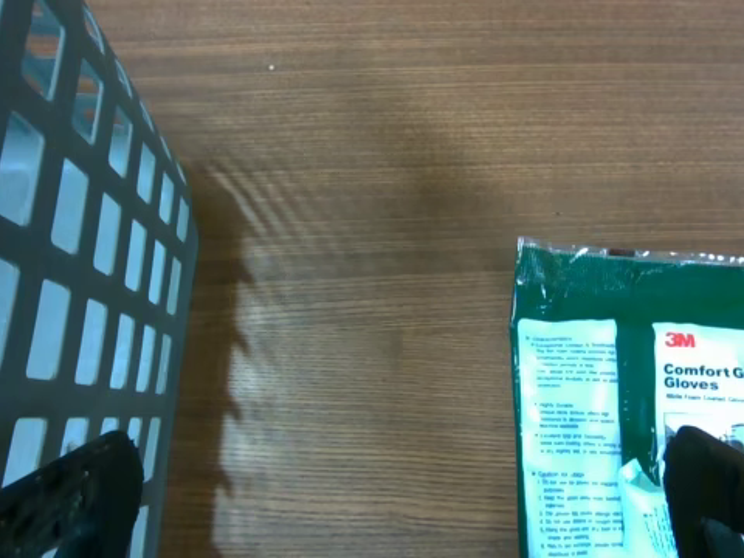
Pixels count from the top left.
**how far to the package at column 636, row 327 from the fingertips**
21.1 cm

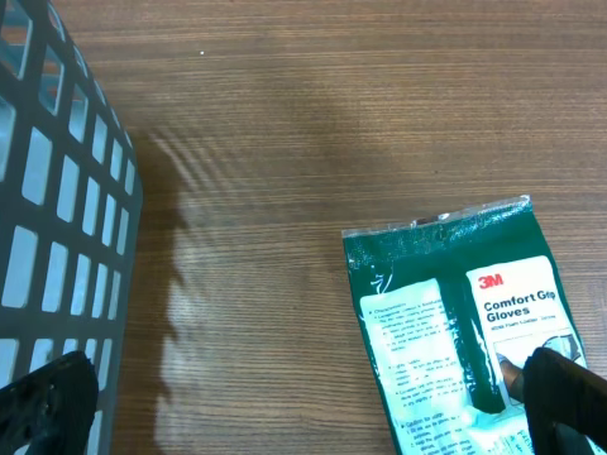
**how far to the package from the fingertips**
18.9 cm

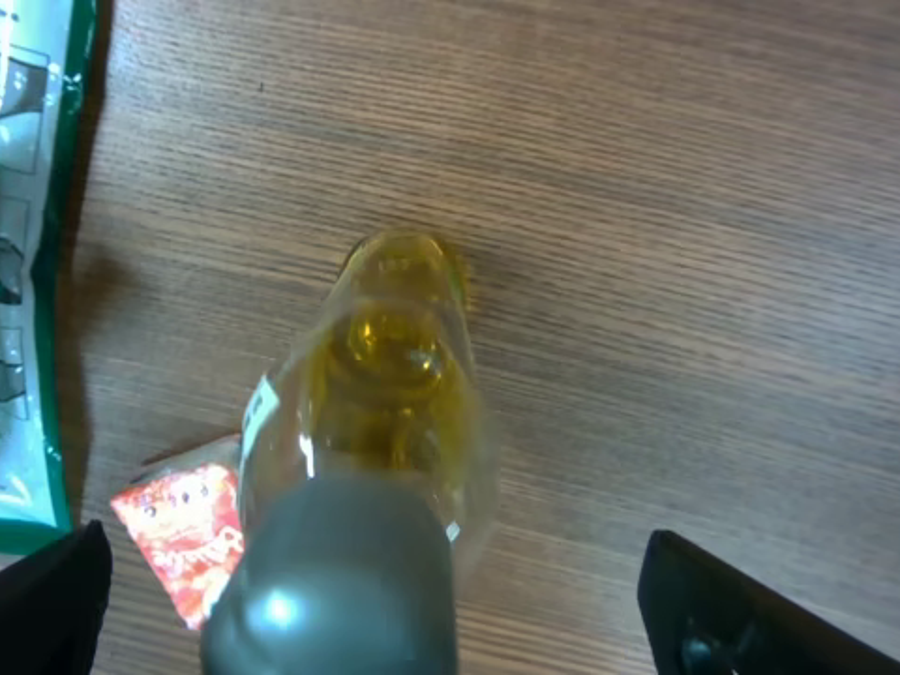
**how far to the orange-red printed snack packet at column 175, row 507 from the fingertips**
15.6 cm

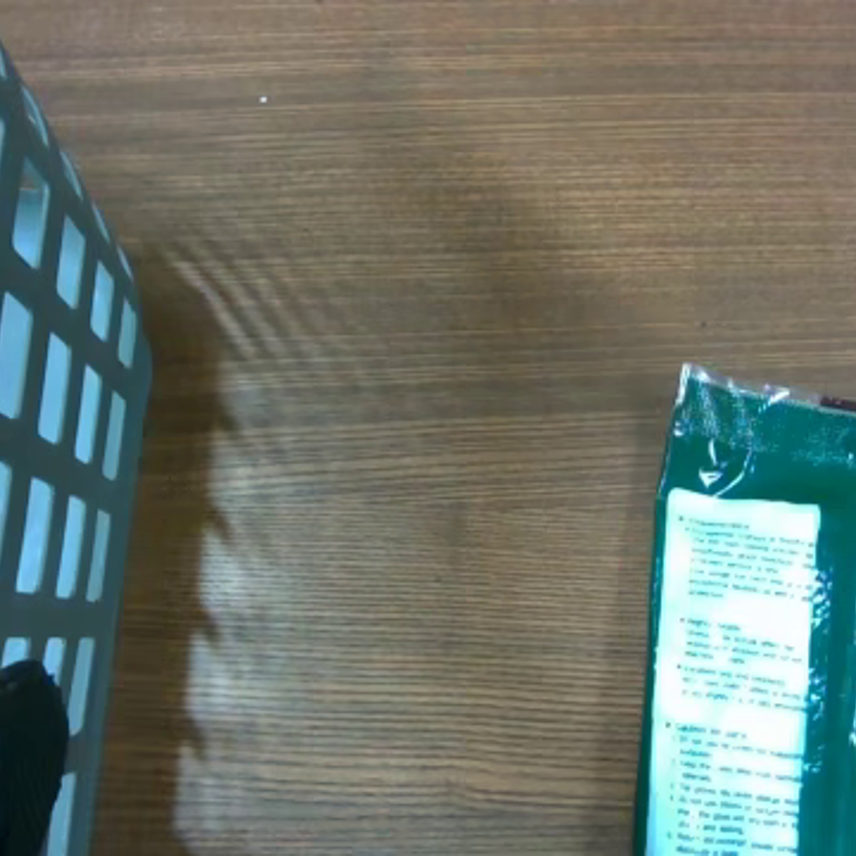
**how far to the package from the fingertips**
21.0 cm

